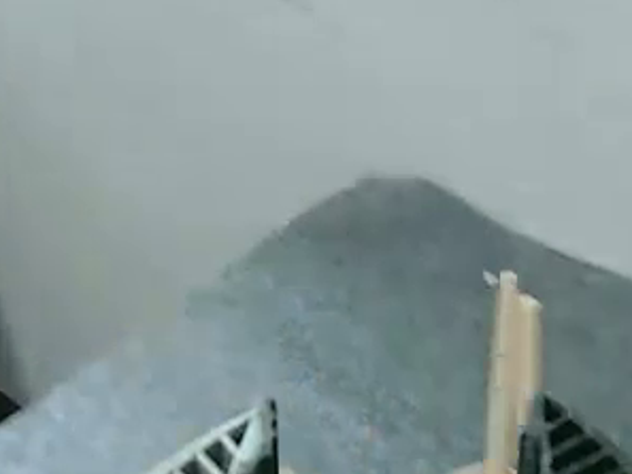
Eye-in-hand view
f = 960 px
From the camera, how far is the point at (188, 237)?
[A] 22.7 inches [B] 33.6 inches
B
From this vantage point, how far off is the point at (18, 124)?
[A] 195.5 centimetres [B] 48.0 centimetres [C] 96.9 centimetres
C
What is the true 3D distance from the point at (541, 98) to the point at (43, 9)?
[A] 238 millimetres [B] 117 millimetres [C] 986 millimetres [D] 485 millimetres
D
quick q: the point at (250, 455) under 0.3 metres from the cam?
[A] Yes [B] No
A
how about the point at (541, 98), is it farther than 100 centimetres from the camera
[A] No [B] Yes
A
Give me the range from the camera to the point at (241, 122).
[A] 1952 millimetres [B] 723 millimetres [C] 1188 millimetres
B
